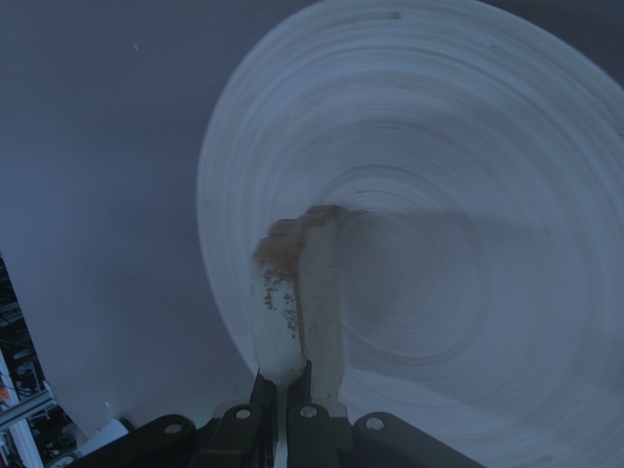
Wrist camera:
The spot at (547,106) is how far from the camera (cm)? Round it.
I'd say 16 cm.
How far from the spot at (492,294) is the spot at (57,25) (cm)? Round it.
Estimated: 57 cm.
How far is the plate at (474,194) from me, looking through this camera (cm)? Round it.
20 cm or so.
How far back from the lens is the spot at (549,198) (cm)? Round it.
Maybe 17 cm.
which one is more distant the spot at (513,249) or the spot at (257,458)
That would be the spot at (513,249).
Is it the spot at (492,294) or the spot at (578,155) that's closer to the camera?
The spot at (578,155) is closer to the camera.
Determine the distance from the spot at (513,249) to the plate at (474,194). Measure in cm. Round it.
Around 3 cm, point to point.
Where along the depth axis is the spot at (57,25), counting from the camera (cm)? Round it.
Approximately 48 cm.
